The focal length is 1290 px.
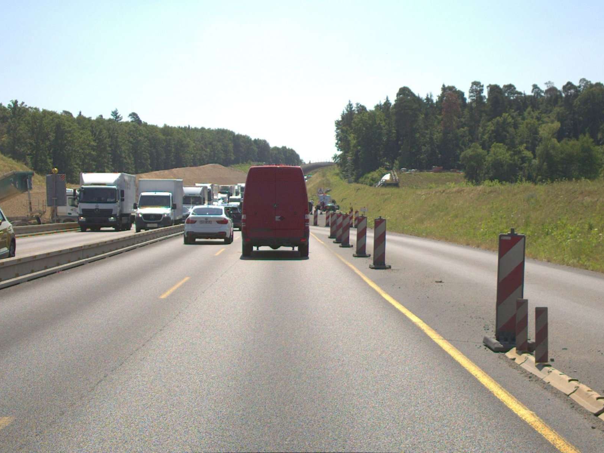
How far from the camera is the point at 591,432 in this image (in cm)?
883

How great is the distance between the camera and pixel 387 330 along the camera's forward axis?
15.9 m

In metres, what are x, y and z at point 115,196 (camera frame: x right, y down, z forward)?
(-10.75, -1.73, 74.37)

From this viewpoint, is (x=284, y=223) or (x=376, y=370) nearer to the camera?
(x=376, y=370)

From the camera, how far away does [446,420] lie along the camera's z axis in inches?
368

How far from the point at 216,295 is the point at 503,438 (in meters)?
13.4

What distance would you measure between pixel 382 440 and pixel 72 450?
2.00 m

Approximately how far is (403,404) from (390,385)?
1.11 meters

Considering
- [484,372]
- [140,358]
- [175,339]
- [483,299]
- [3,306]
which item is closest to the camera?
[484,372]

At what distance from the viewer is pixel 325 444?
27.4ft

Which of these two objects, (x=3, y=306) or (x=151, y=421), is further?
(x=3, y=306)

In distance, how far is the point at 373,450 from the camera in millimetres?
8172

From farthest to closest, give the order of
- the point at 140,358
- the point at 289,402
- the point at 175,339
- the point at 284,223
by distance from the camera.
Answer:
1. the point at 284,223
2. the point at 175,339
3. the point at 140,358
4. the point at 289,402

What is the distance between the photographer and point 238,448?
8.15 metres

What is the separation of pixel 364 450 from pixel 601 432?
1758 mm

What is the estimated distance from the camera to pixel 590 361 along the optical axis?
42.5 ft

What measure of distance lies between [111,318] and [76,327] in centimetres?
136

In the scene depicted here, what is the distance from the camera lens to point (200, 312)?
18214mm

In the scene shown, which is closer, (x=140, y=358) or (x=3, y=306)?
(x=140, y=358)

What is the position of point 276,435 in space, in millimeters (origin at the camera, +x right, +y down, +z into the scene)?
(-173, 1391, 8676)

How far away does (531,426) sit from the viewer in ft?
29.9

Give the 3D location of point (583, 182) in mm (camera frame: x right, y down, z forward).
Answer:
(13756, -2149, 63298)

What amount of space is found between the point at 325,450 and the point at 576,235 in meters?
44.0
